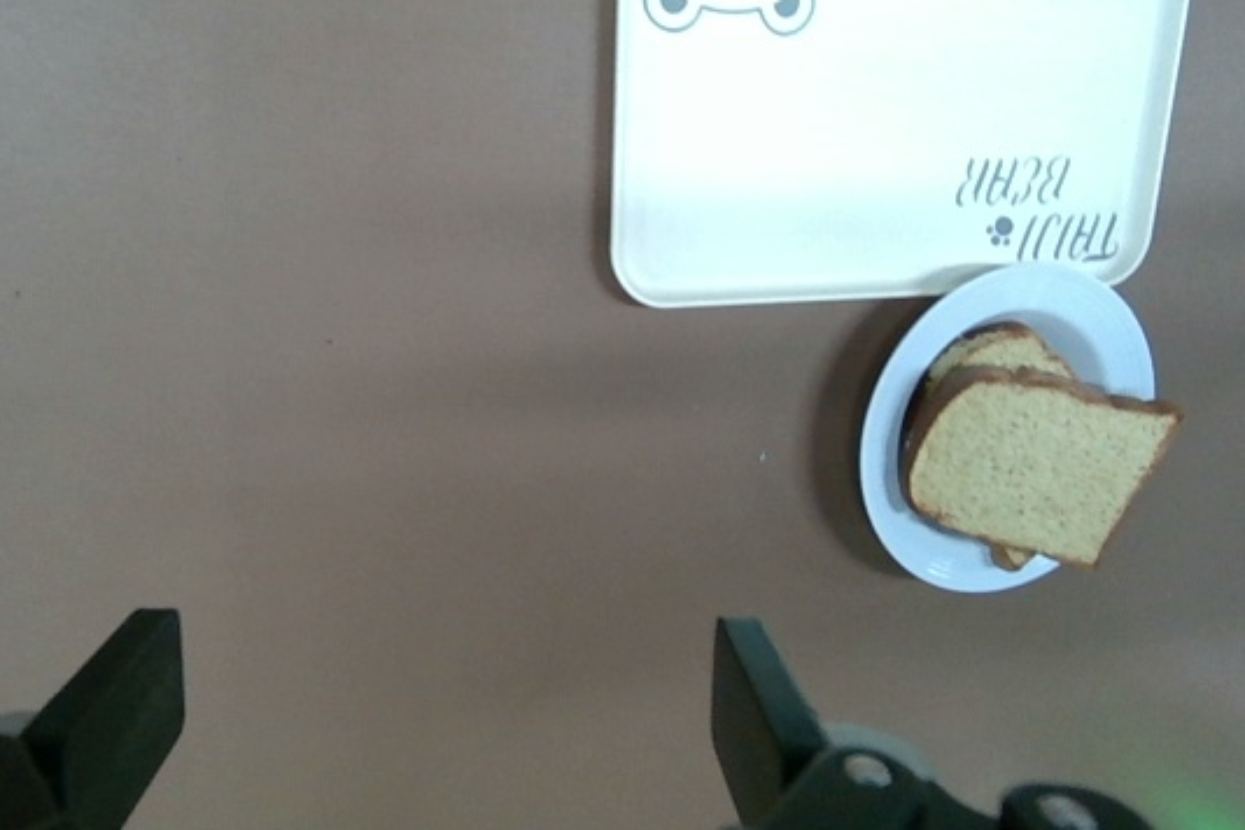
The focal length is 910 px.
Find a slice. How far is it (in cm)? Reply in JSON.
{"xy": [1029, 460], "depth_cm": 53.6}
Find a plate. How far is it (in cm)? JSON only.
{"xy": [1066, 304], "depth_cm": 56.5}
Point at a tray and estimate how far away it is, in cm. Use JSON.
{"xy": [901, 40], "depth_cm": 53.3}
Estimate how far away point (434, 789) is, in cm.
56.3
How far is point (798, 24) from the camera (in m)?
0.52
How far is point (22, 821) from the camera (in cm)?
9.6
